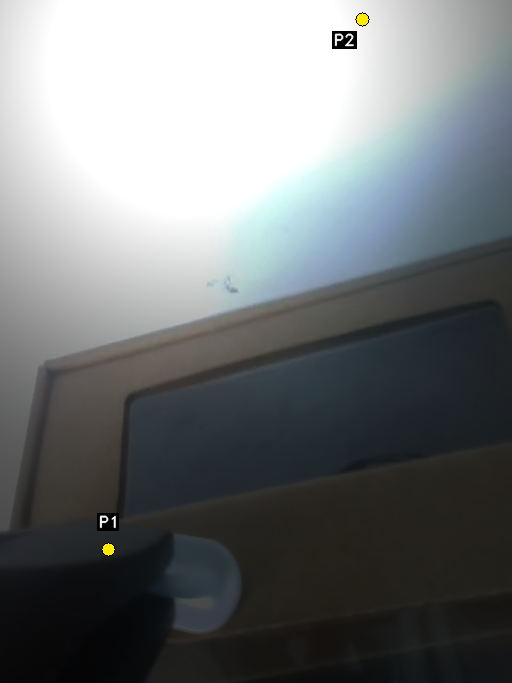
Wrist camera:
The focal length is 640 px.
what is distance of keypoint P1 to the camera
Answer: 103 millimetres
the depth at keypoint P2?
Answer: 225 millimetres
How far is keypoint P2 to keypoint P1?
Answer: 197 millimetres
